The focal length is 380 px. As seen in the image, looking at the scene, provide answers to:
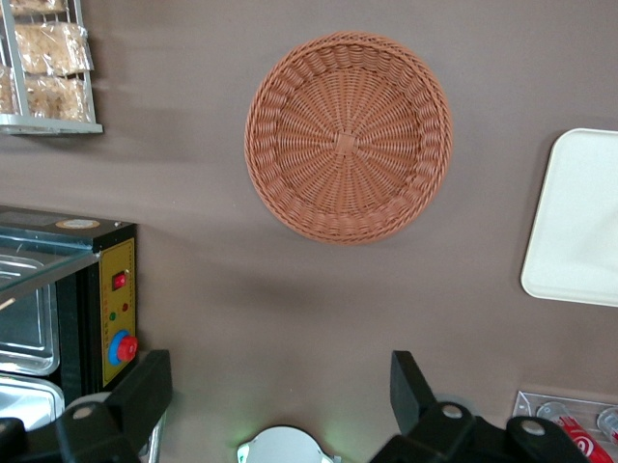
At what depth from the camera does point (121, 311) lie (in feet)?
2.03

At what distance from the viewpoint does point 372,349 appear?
659mm

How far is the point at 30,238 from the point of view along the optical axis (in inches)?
20.88

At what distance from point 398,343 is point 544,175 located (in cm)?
35.6

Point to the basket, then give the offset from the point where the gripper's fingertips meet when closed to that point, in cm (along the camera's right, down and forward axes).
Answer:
[348,135], offset (6.8, -20.7, 40.8)

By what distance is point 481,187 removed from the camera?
0.58 m

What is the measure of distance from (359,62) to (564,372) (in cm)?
61.2

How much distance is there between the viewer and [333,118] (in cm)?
56.7

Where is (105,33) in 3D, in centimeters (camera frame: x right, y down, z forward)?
(-31.9, -31.6, 57.7)

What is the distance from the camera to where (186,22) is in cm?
56.2

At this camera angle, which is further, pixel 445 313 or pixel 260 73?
pixel 445 313

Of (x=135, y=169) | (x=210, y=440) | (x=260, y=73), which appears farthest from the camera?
(x=210, y=440)

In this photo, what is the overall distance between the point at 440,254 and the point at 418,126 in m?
0.20

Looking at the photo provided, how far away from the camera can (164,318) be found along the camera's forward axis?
2.242 ft

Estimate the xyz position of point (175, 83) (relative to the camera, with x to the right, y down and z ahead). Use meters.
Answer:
(-0.214, -0.241, 0.585)

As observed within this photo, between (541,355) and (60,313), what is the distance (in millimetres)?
772

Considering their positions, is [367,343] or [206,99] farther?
[367,343]

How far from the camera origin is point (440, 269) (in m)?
0.61
